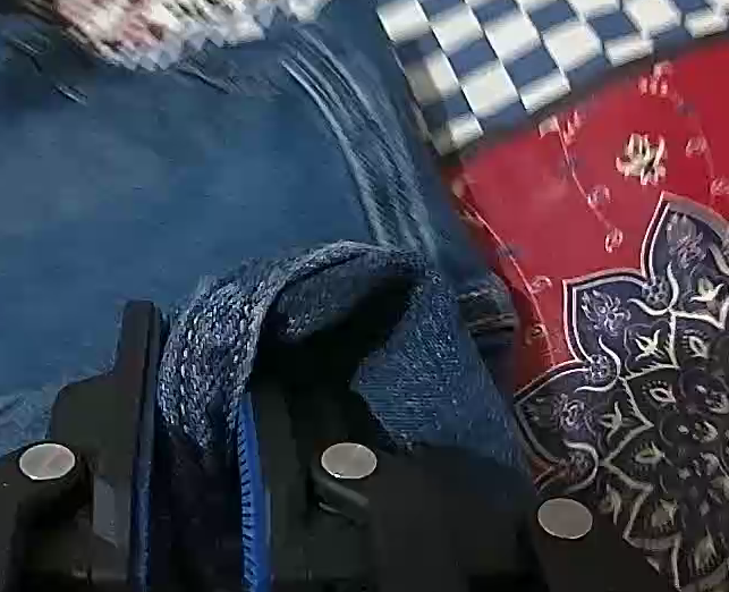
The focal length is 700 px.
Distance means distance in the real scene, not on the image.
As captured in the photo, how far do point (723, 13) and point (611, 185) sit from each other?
73 mm

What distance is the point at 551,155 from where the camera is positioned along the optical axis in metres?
0.185

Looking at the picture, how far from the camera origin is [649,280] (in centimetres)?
16.2

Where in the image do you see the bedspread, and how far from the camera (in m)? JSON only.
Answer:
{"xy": [714, 312], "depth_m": 0.154}

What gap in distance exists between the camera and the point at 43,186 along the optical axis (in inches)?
7.43

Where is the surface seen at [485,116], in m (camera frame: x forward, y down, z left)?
(0.198, -0.050, -0.036)

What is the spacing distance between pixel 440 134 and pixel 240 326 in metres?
0.124

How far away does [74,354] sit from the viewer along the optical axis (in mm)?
165

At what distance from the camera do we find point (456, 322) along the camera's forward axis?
137mm

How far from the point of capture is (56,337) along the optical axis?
0.168 m

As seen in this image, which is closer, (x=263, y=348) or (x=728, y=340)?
(x=263, y=348)

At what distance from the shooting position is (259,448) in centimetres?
8.2

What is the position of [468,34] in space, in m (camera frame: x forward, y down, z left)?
(0.212, -0.081, -0.036)

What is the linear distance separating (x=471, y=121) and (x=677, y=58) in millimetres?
66

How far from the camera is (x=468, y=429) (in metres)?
0.131

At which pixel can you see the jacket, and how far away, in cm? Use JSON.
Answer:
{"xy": [36, 177], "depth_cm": 19.1}

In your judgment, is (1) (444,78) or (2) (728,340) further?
(1) (444,78)

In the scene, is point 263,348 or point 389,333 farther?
point 389,333

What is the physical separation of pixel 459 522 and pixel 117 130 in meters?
0.154
